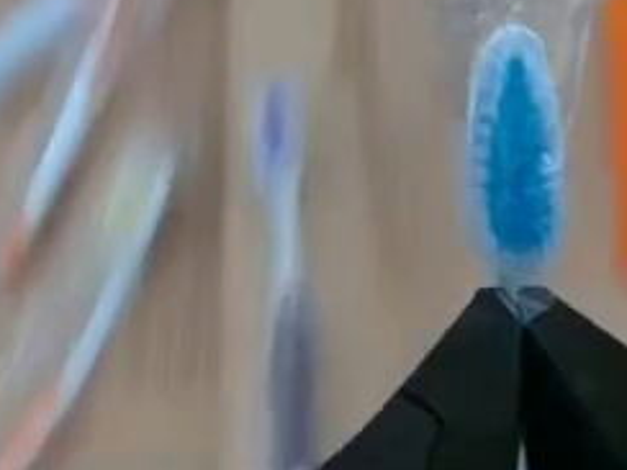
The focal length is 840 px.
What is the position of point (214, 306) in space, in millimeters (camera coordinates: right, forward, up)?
(-26, 239, -20)

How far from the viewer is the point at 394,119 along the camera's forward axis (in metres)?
0.252

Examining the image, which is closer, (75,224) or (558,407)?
(558,407)

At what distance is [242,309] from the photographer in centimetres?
23.6

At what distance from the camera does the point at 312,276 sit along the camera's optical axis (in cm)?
23.6

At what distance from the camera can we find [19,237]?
0.265m

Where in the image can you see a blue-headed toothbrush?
[517,163]

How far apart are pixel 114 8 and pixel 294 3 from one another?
6.5cm

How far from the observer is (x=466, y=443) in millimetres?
65

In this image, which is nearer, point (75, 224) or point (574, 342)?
point (574, 342)

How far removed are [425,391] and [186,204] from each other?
0.190 metres

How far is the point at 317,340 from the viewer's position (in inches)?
8.94

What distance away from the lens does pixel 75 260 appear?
0.257m

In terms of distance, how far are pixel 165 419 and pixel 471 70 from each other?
13.5cm

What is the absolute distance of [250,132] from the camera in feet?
0.862

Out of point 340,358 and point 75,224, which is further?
point 75,224

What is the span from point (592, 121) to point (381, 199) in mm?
66

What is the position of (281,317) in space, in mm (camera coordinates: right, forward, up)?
(-8, 232, -22)
